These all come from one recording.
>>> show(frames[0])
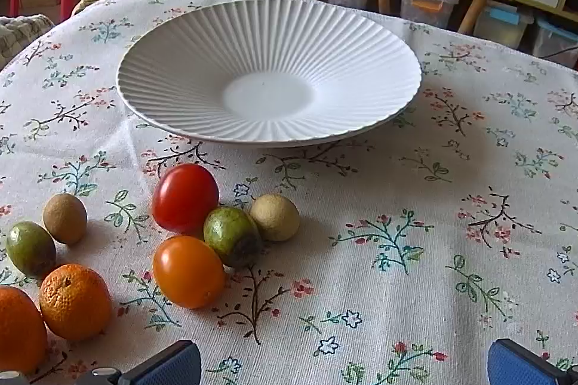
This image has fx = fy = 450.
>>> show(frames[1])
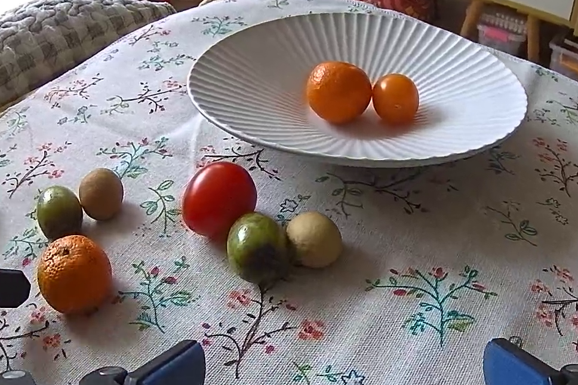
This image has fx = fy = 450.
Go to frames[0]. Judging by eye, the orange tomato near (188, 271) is 19.0 cm from the camera.
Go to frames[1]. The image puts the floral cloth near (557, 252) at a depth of 21.2 cm.
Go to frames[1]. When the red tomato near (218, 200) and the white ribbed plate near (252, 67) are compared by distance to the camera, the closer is the red tomato.
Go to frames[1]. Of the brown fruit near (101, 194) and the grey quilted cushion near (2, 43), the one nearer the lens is the brown fruit.
